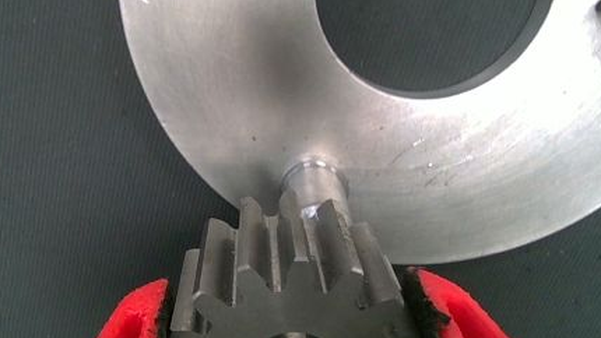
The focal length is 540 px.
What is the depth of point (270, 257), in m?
0.088
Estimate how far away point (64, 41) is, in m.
0.131
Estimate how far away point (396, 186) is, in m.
0.132
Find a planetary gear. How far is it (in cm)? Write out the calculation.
Position in the image: (294, 323)
Edge pixels: (172, 330), (413, 324)
Apparent span = sqrt((413 - 172)**2 + (330 - 324)**2) = 241 px
True span ~ 3.8 cm
Depth = focal length * true span / apparent span = 540 * 3.8 / 241 = 8.5 cm
